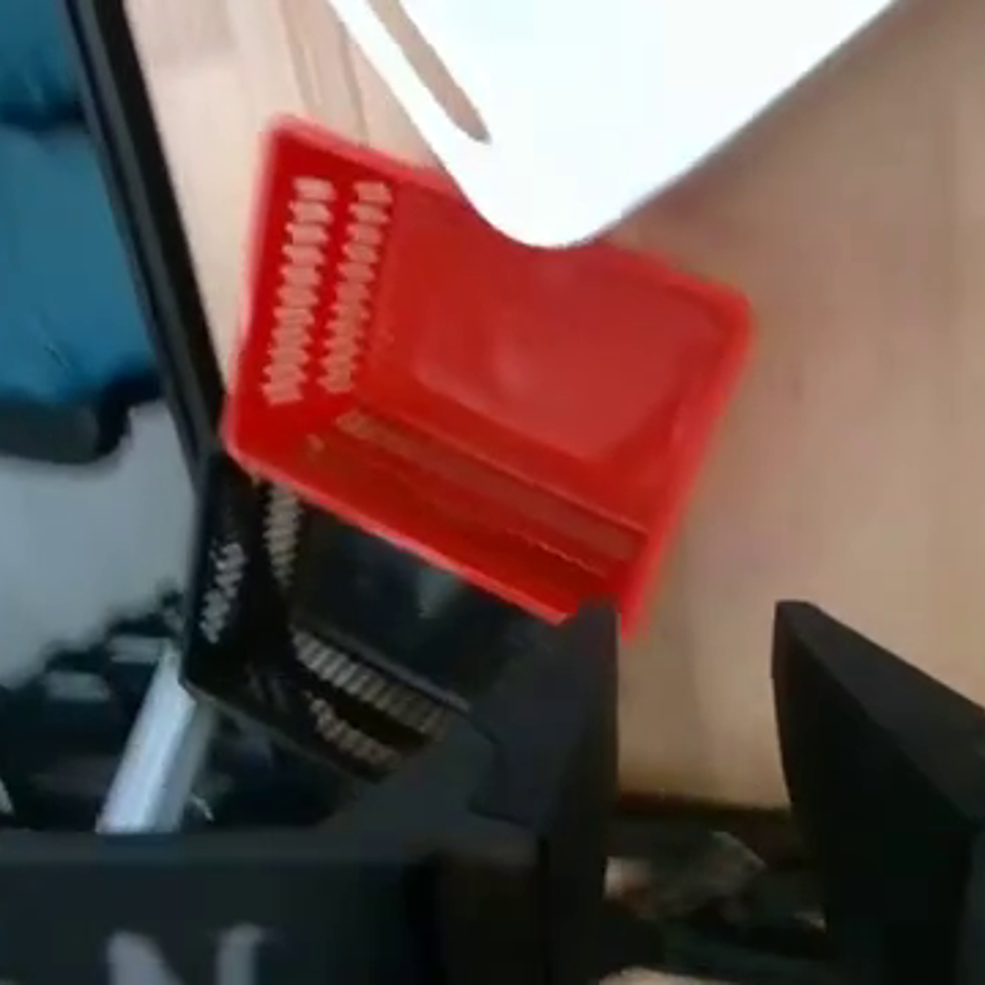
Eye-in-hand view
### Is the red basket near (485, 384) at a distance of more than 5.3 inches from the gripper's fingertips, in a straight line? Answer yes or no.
yes

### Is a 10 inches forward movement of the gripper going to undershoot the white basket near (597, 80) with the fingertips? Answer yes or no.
no

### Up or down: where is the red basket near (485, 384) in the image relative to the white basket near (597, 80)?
down

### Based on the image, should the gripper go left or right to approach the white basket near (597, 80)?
left

